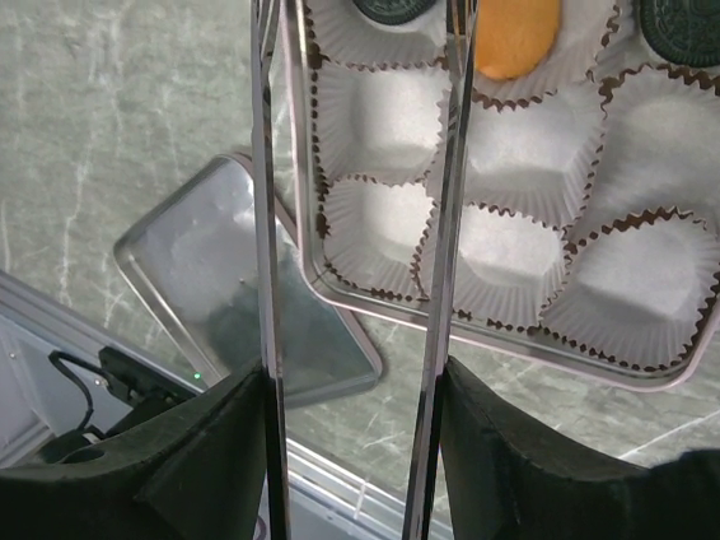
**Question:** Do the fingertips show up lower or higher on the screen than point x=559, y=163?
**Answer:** lower

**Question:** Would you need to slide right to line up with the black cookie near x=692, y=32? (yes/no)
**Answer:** yes

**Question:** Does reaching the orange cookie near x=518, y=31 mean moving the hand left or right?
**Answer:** right

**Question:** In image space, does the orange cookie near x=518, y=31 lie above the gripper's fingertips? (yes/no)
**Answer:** yes

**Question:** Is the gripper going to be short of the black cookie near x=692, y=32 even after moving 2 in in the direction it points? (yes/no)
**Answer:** yes

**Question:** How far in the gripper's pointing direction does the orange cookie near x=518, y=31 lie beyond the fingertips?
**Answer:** about 4.7 in

